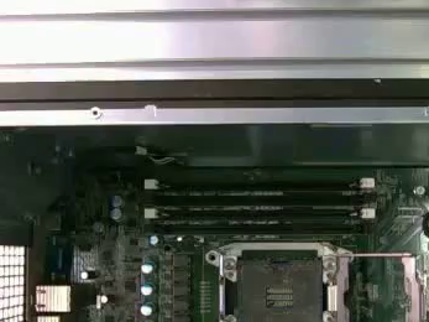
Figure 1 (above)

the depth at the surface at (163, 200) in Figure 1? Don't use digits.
thirty-five centimetres

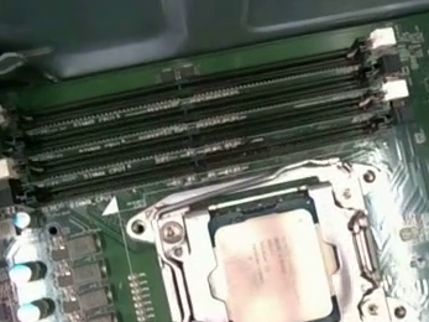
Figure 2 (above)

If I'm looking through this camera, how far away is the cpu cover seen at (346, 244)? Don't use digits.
nineteen centimetres

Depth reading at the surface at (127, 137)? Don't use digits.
twenty centimetres

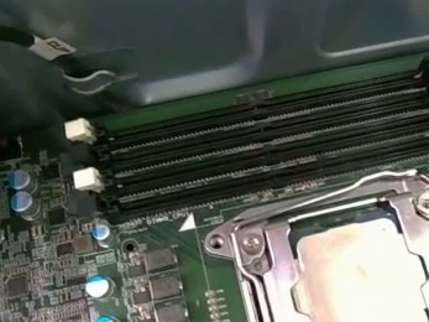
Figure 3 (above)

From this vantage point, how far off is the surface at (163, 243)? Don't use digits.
nineteen centimetres

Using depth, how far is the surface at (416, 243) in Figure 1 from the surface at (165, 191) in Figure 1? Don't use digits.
eighteen centimetres

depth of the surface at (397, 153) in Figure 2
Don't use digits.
twenty centimetres

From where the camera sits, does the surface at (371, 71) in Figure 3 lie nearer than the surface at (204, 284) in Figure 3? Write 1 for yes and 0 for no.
0

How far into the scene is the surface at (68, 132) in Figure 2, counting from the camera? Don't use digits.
nineteen centimetres

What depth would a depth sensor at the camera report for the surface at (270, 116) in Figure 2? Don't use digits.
twenty centimetres

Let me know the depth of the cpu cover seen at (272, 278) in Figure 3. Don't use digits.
seventeen centimetres

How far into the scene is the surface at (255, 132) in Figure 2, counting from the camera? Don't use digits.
twenty centimetres

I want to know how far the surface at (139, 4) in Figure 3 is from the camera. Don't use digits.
sixteen centimetres

